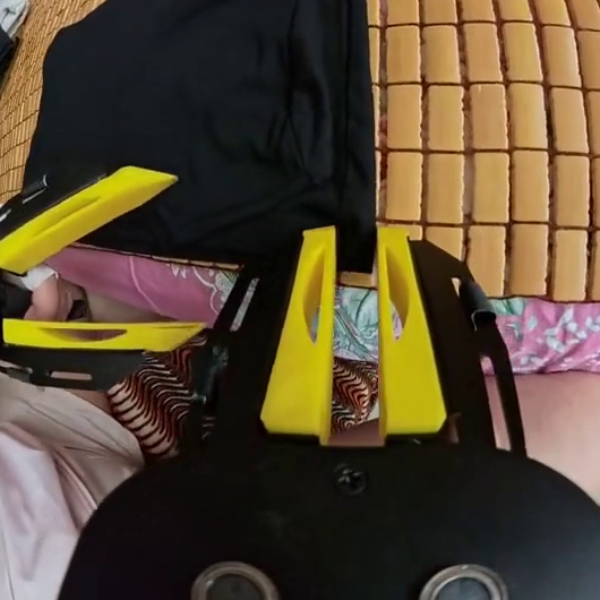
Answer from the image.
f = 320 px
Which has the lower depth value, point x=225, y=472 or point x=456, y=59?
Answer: Point x=225, y=472.
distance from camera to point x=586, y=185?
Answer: 12.9 cm.
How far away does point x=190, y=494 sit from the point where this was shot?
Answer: 5.2 cm.
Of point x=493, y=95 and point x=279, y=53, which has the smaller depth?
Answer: Point x=493, y=95.
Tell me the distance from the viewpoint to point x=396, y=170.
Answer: 17.8 cm.
